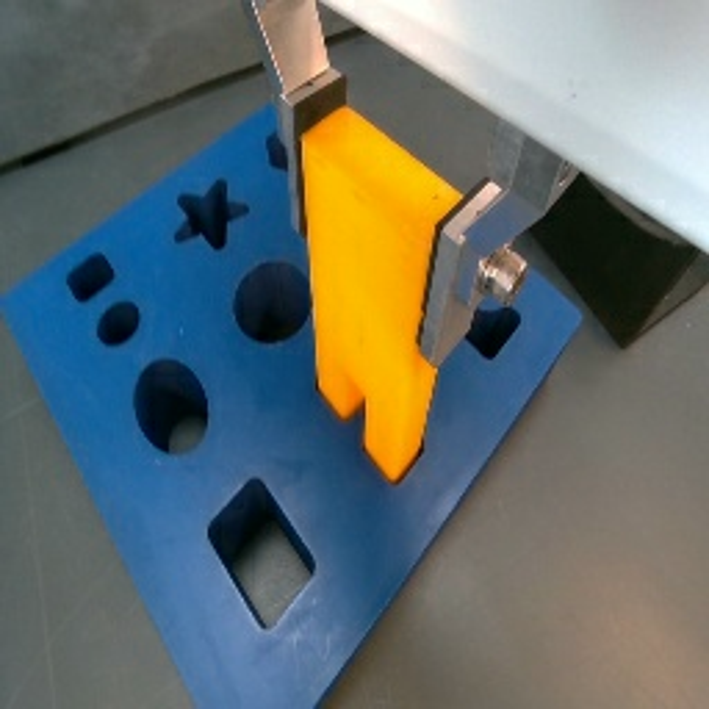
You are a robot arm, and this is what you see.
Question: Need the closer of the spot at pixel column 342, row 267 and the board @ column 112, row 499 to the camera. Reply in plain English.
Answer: The spot at pixel column 342, row 267, by the look of it.

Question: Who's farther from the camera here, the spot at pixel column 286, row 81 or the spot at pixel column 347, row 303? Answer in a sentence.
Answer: The more distant is the spot at pixel column 347, row 303.

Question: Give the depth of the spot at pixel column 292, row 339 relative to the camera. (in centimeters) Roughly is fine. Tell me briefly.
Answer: 23 cm.

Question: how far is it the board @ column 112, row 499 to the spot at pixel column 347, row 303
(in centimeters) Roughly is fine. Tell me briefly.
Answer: ~13 cm

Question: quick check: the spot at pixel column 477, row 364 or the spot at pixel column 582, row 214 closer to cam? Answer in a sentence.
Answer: It looks like the spot at pixel column 477, row 364 is nearer.

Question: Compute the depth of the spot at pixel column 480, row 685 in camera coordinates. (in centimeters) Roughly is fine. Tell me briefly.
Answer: Roughly 21 cm.

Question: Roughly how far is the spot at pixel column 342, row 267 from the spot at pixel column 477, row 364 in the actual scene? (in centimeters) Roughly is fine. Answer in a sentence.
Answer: It's about 11 cm.

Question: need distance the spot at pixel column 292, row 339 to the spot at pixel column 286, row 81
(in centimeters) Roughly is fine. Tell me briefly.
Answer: Best guess: 11 cm.

